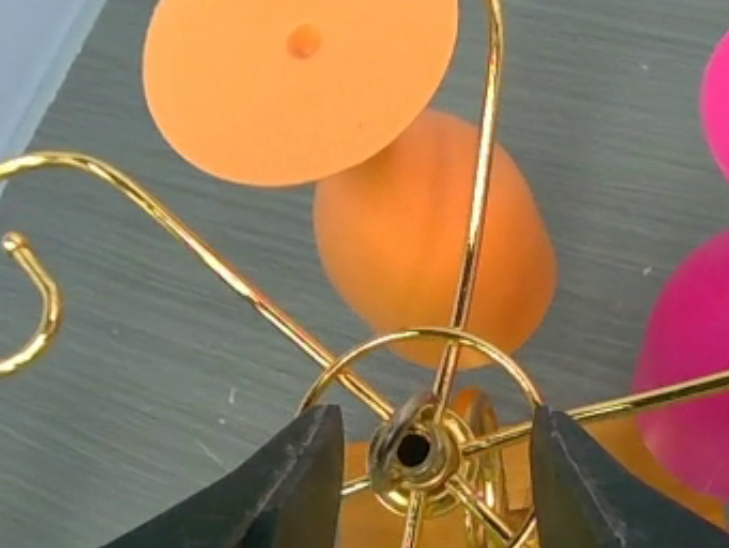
Prompt: Which is farther out, the point at (268, 50) or the point at (48, 39)?
Response: The farther one is the point at (48, 39).

Prompt: Range to the point at (189, 546)? No need to be exact.
Response: Somewhere near 9 centimeters.

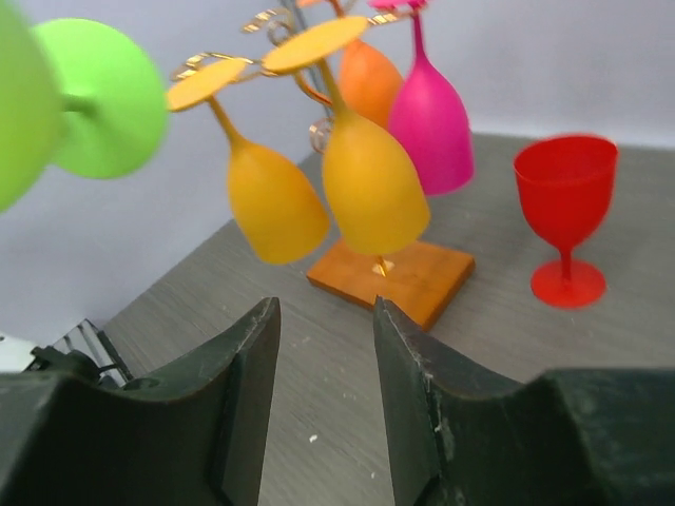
Prompt: Which is farther out, the point at (327, 114) or the point at (493, 264)?
Response: The farther one is the point at (327, 114).

Prompt: Range to the point at (235, 267)? No need to be exact.
Response: Somewhere near 74 centimeters.

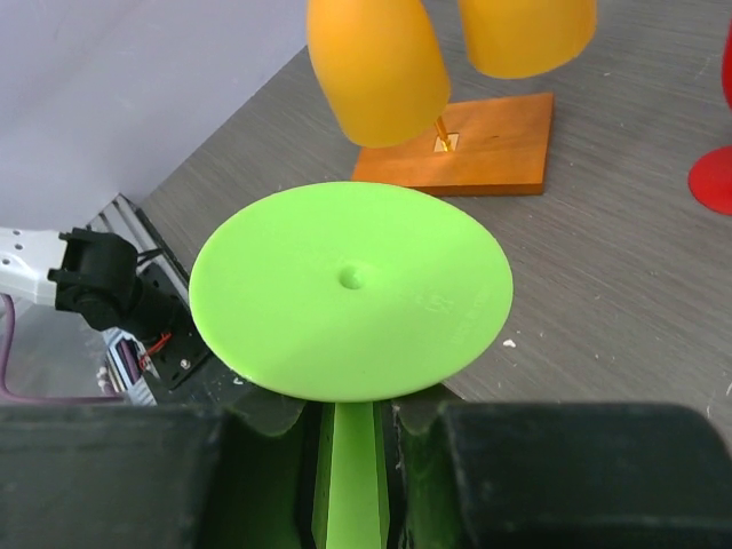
Prompt: Which is farther out, the point at (122, 111) or the point at (591, 292)?
Response: The farther one is the point at (122, 111).

Prompt: Range to the point at (177, 64)? No need to be exact.
Response: Somewhere near 70 centimeters.

